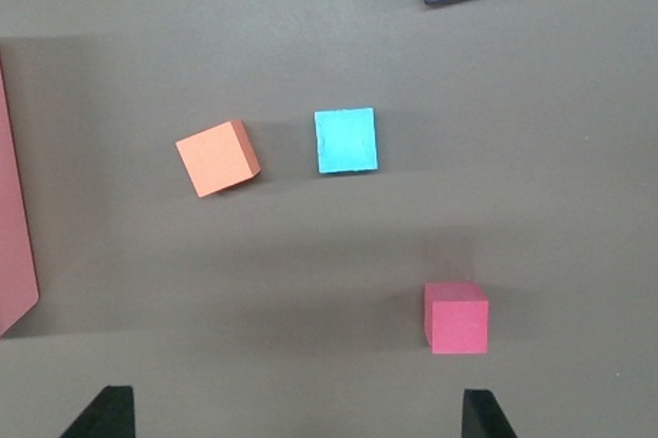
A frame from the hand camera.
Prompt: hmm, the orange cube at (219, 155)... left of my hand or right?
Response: Left.

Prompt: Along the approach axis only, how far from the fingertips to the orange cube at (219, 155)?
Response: About 15.6 inches.

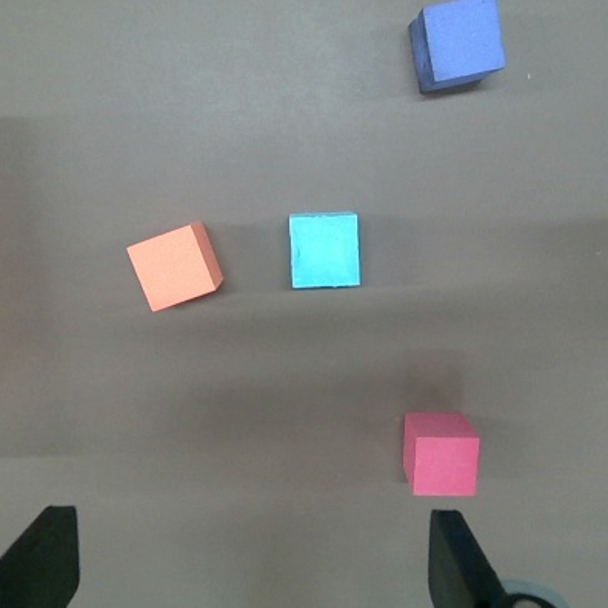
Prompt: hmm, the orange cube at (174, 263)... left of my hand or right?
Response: Left.

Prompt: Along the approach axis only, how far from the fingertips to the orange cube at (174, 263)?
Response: About 13.9 inches.

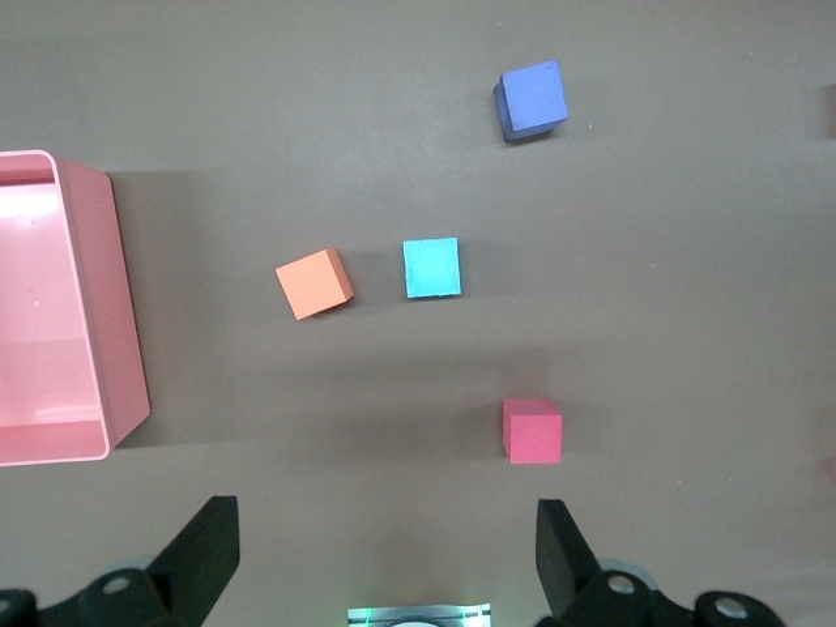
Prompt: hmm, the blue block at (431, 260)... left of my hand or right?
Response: Right.

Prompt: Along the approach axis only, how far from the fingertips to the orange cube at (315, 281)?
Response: About 15.4 inches.

